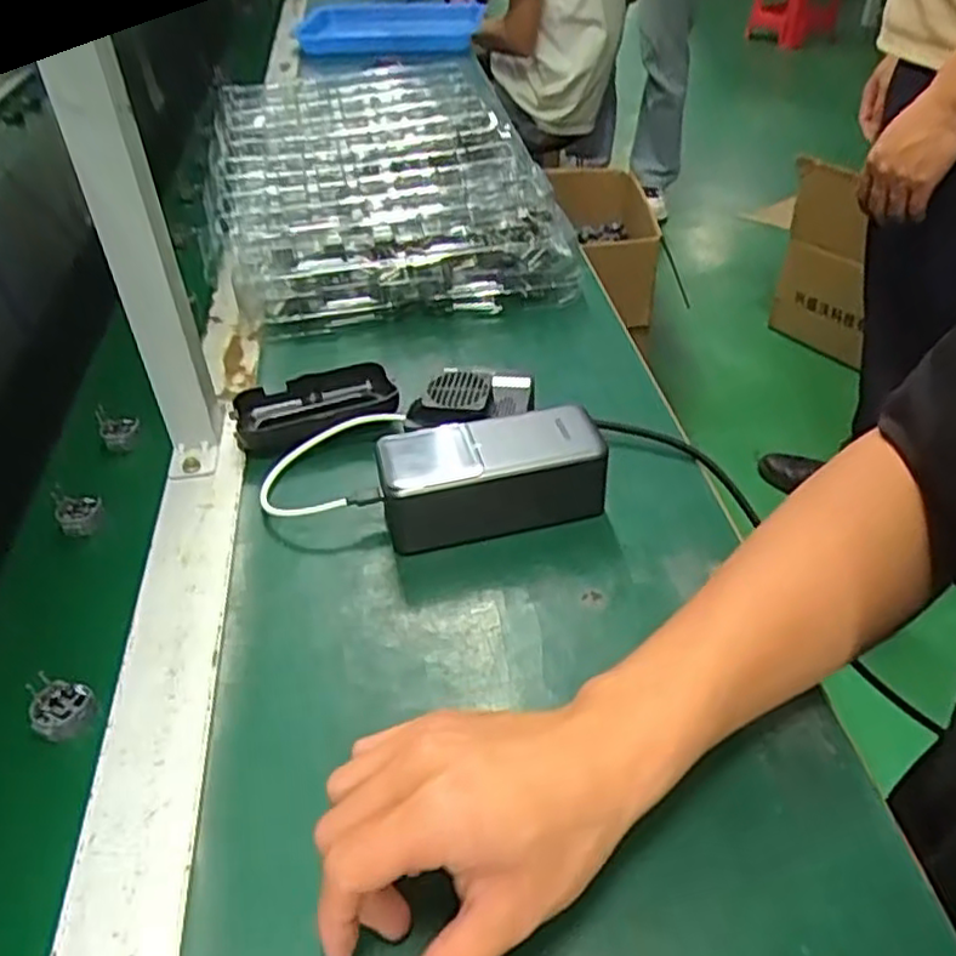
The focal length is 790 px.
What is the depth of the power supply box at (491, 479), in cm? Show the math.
Edges: (383, 498), (607, 459)
Actual span ≈ 13.6 cm
Apparent span = √((607 - 383)² + (498 - 459)²) = 227 px
Distance from the camera = focal length × actual span / apparent span = 790 × 13.6 / 227 = 47.3 cm
